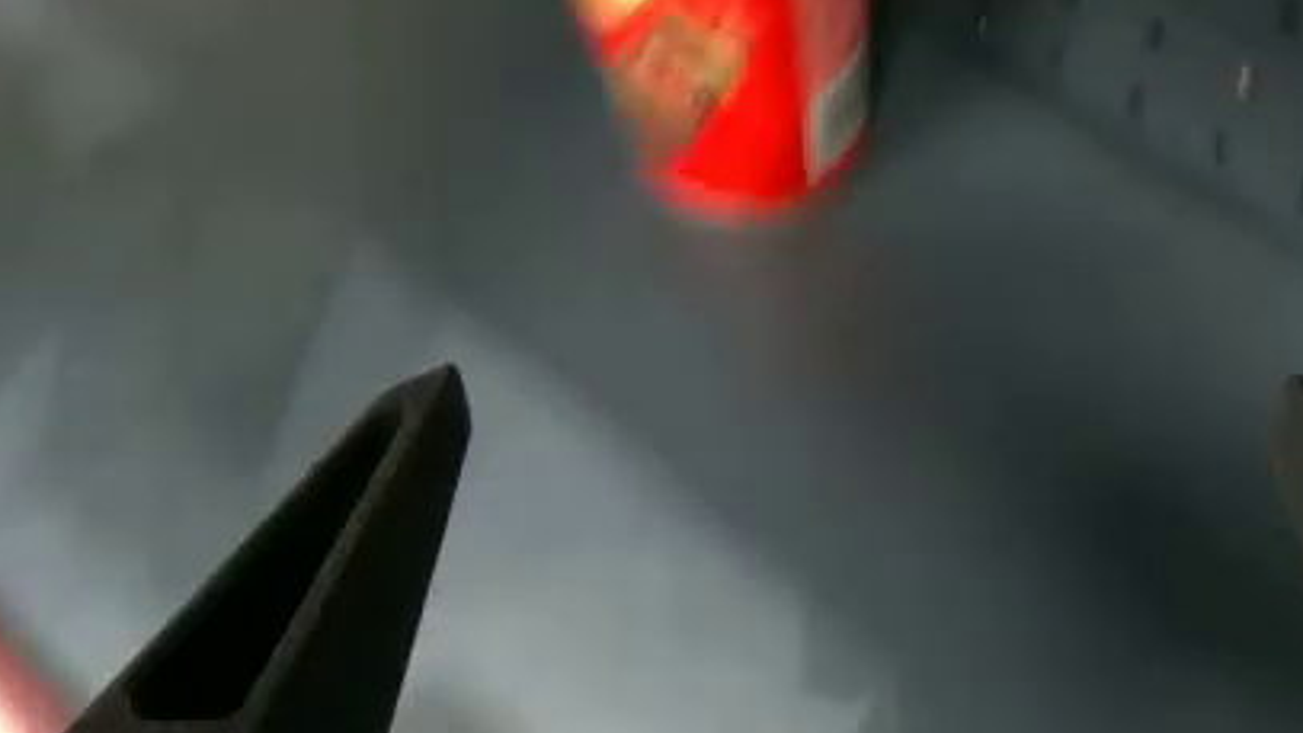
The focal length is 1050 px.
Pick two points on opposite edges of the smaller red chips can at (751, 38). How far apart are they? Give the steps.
Actual span ≈ 6.8 cm
Edge pixels: (590, 38), (869, 38)
Span in the image = 869 - 590 = 279 px
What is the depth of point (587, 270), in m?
0.307
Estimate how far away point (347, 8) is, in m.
0.349
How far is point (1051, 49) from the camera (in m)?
0.292
